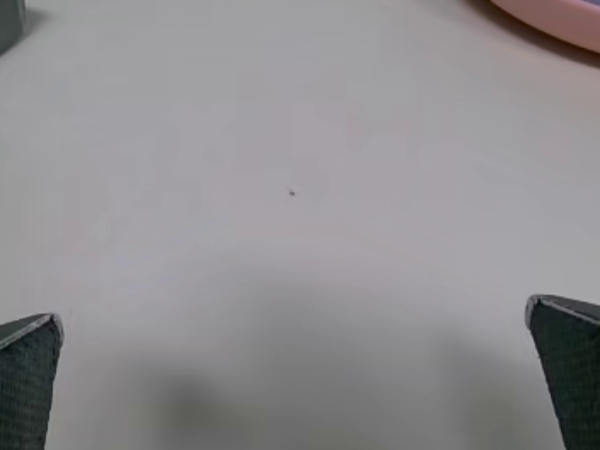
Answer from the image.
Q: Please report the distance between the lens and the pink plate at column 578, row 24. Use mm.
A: 239 millimeters
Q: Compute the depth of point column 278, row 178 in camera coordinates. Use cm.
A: 20.8 centimeters
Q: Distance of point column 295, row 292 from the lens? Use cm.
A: 17.2 centimeters
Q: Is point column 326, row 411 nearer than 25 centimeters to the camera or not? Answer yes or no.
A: Yes
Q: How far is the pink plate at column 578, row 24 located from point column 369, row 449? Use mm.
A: 169 millimeters
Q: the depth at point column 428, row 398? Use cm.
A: 14.7 centimeters
